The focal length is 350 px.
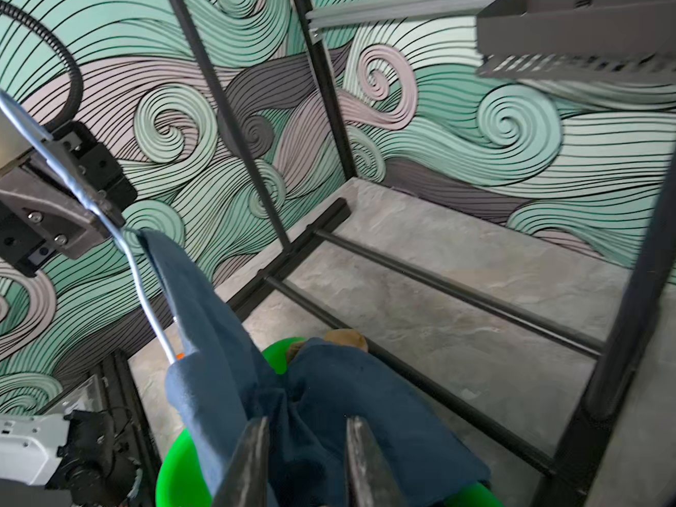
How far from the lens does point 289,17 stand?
0.757 meters

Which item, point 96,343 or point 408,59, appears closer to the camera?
point 408,59

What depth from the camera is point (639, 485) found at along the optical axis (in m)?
0.408

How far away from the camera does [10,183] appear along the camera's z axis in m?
0.197

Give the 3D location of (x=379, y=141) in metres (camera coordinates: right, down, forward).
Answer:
(0.099, -0.262, 0.872)

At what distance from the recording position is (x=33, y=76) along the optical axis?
50.6cm

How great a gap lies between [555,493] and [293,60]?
2.758ft

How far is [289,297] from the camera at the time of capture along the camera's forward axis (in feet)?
2.323

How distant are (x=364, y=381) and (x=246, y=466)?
35.4cm

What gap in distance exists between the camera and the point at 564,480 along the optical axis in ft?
1.292

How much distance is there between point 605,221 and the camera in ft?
1.957

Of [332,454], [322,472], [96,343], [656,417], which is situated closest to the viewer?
[322,472]

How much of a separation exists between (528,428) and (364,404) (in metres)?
0.230

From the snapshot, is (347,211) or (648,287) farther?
(347,211)

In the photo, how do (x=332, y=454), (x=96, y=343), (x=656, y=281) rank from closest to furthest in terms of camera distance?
(x=656, y=281) < (x=332, y=454) < (x=96, y=343)

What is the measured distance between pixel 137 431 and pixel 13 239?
0.498 meters

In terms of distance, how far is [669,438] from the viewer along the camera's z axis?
430 millimetres

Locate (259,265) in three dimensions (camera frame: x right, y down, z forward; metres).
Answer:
(-0.193, 0.026, 0.835)

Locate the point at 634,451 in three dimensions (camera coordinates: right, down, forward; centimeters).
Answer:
(32.6, 20.5, 42.9)

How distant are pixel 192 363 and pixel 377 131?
2.538 ft

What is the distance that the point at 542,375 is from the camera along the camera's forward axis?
0.508 metres

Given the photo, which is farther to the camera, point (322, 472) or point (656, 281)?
point (322, 472)

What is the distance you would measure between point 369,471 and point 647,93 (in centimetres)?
58.9
